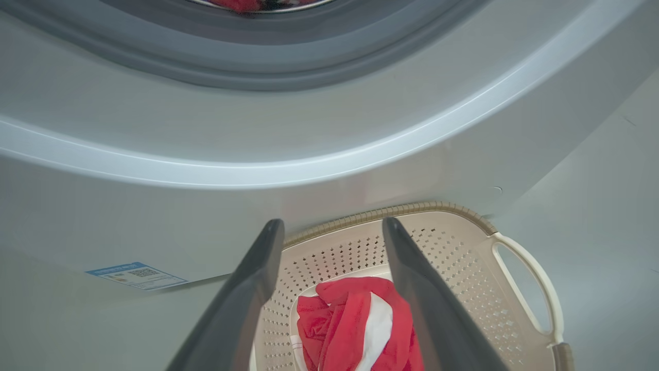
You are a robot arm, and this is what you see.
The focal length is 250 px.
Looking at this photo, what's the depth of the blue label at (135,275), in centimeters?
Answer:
Maybe 29.5 cm.
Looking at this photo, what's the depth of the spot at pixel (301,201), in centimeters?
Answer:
Maybe 23.2 cm.
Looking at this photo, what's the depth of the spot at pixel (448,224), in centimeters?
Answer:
Maybe 27.6 cm.
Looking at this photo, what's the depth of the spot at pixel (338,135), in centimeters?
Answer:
Maybe 19.4 cm.
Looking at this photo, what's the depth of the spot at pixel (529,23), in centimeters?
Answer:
Maybe 14.6 cm.
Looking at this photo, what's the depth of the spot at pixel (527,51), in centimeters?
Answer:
Maybe 15.9 cm.
